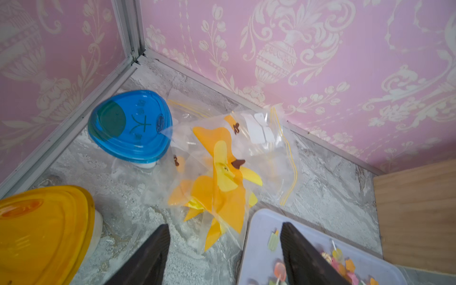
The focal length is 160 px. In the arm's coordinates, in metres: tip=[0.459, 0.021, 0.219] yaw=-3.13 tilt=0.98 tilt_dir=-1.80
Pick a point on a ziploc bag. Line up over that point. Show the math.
Ziploc bag: at (222, 173)
Going straight down, the gripper lands at: (185, 228)
Error right in the picture: about 0.017 m
Error up in the picture: about 0.050 m
Picture right, in the arm's axes = (cos(yaw), sin(yaw)) = (cos(-3.13), sin(-3.13)) = (-1.000, -0.012)
Picture up, in the arm's axes = (-sin(yaw), cos(yaw)) = (0.012, -1.000)
Move = error right * picture right + error up * picture up = 0.017 * (-1.000, -0.012) + 0.050 * (0.012, -1.000) = (-0.016, -0.050) m
Target = tip + move = (0.459, 0.021) + (-0.016, -0.050) = (0.443, -0.029) m
Length of the move = sqrt((-0.016)^2 + (-0.050)^2) = 0.052 m
Lined up before moving (within 0.02 m)? 0.052 >= 0.02, so no
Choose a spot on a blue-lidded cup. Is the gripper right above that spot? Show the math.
Blue-lidded cup: at (128, 126)
Going straight down, the gripper lands at: (185, 228)
Error right in the picture: about -0.095 m
Error up in the picture: about 0.110 m
Picture right, in the arm's axes = (cos(yaw), sin(yaw)) = (cos(-3.13), sin(-3.13)) = (-1.000, -0.012)
Picture up, in the arm's axes = (-sin(yaw), cos(yaw)) = (0.012, -1.000)
Move = error right * picture right + error up * picture up = -0.095 * (-1.000, -0.012) + 0.110 * (0.012, -1.000) = (0.096, -0.109) m
Target = tip + move = (0.459, 0.021) + (0.096, -0.109) = (0.555, -0.088) m
Length of the move = sqrt(0.096^2 + (-0.109)^2) = 0.145 m
Lined up (within 0.02 m)? 0.145 >= 0.02, so no
